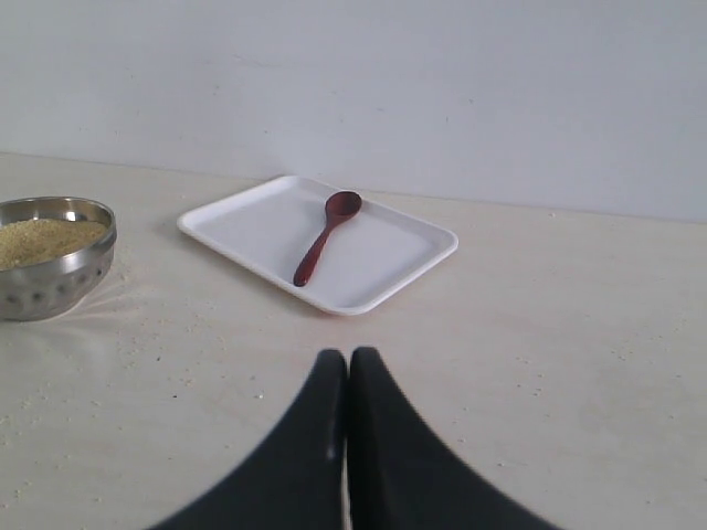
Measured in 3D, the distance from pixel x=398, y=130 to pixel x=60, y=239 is 37.3 cm.
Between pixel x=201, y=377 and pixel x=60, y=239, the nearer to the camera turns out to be pixel x=201, y=377.
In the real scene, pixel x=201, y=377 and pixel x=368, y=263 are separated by 20.3 cm, point to point.
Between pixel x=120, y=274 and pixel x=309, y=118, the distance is 28.4 cm.
